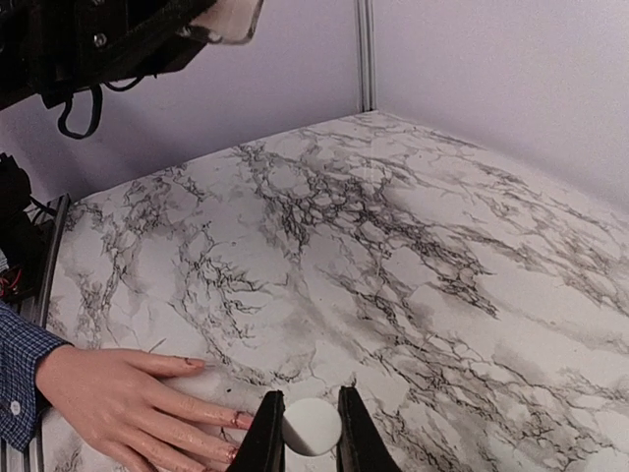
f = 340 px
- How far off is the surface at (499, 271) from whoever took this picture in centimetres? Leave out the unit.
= 29.5
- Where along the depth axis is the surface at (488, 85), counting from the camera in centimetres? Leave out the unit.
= 51.5
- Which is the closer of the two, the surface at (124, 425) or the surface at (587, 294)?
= surface at (124, 425)
